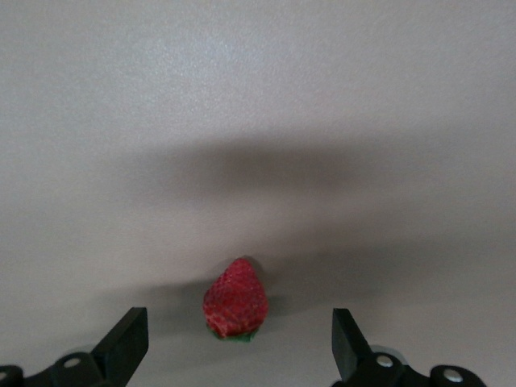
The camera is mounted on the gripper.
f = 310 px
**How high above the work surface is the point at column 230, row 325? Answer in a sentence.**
Its height is 2.5 cm.

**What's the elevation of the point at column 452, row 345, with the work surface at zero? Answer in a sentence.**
Its height is 0.0 cm.

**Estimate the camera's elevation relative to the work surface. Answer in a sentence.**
It's 15.5 cm up.

